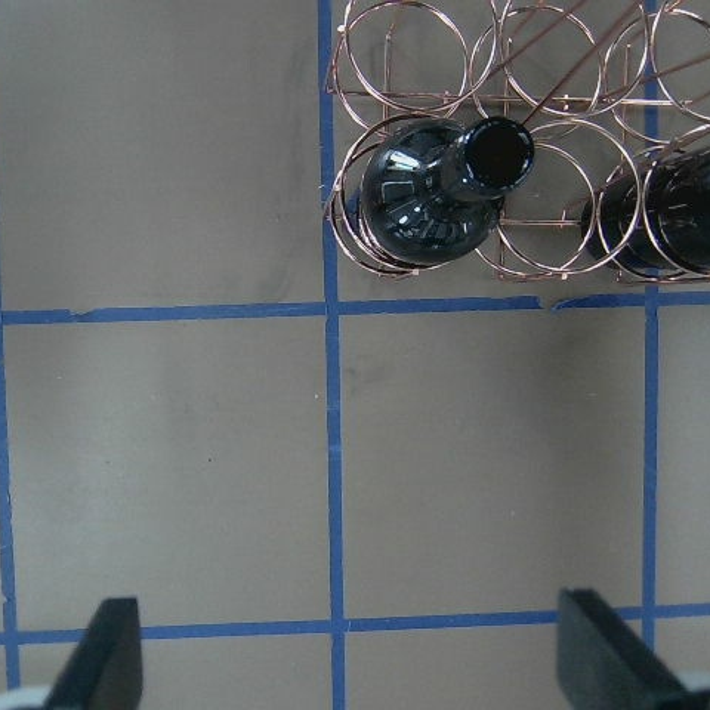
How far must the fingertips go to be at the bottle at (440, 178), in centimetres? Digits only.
19.0
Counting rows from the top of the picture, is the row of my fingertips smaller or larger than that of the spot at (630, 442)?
larger
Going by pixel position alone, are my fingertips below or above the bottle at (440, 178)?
below
